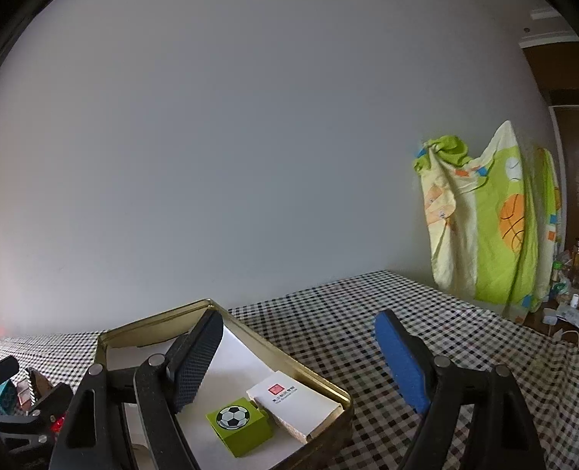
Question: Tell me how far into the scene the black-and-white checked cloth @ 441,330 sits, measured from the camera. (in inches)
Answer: 9.7 inches.

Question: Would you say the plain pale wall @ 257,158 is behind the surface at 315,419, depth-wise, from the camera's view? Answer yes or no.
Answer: Yes.

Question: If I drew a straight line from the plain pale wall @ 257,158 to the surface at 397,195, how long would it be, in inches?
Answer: 12.6 inches.

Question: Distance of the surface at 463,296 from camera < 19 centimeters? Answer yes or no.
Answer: No.

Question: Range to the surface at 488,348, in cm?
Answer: 17.9 centimeters.

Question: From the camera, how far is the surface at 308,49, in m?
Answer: 0.391 meters.

